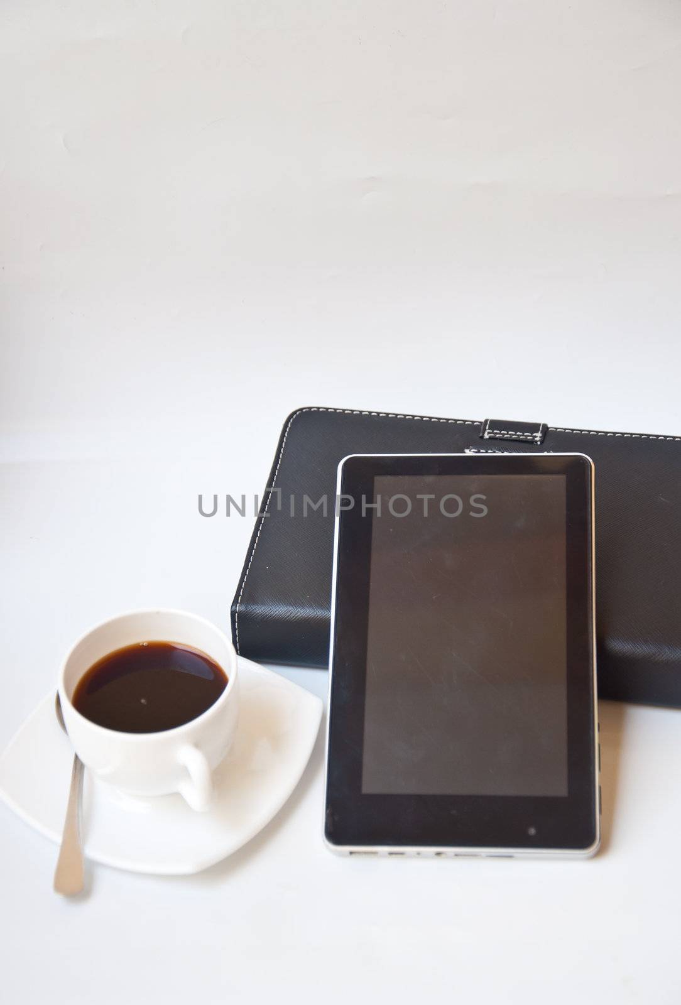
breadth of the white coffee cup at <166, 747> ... 3.1 inches
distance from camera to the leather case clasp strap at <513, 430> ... 34.5 inches
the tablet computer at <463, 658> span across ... 5.0 inches
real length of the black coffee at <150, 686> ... 2.8 inches
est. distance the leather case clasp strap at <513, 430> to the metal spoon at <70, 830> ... 12.8 inches
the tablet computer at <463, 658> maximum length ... 7.5 inches
